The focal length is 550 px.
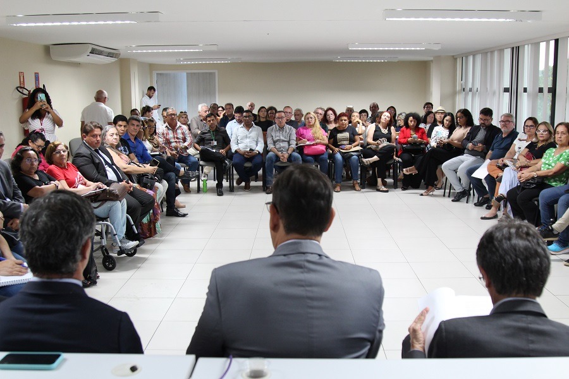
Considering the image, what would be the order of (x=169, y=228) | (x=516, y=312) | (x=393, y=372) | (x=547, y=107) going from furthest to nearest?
(x=547, y=107) → (x=169, y=228) → (x=516, y=312) → (x=393, y=372)

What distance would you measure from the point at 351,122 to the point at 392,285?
263 inches

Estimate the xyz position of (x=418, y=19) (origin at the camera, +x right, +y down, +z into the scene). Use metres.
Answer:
(1.60, -2.02, 6.52)

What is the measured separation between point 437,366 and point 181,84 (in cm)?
1507

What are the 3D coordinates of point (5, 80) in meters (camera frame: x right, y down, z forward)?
(-4.02, -1.57, 7.90)

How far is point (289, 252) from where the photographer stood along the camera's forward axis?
1.61m

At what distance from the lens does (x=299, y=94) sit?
1512cm

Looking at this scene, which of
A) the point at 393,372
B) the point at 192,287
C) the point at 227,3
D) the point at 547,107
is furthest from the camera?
the point at 547,107

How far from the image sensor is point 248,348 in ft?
5.06

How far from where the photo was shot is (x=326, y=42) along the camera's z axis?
9484mm

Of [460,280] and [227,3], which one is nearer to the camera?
[460,280]

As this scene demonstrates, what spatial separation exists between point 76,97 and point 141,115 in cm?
120

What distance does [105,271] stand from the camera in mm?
4863

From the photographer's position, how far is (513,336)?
5.15 ft

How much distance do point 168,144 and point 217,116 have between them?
2707 millimetres

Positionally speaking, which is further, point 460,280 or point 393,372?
point 460,280

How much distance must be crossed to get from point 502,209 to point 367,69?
8.75m

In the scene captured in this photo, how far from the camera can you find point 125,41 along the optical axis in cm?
902

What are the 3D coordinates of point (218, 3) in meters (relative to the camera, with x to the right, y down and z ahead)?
(-0.65, -1.83, 5.40)

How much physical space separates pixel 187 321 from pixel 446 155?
6159 millimetres

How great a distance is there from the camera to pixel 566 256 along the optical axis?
5.27m

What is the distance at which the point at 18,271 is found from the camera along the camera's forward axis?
3047 mm

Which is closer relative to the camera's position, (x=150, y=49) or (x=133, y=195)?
(x=133, y=195)
